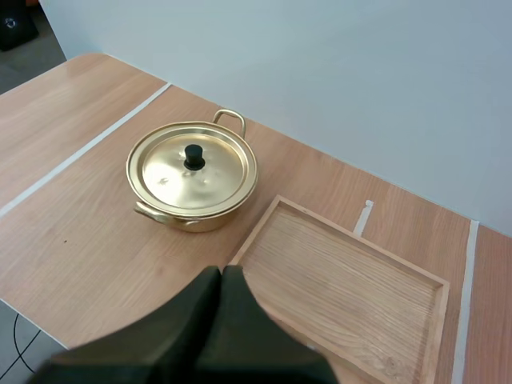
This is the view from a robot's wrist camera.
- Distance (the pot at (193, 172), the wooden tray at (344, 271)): 0.240 metres.
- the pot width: 0.163 metres.
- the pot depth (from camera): 0.402 metres.
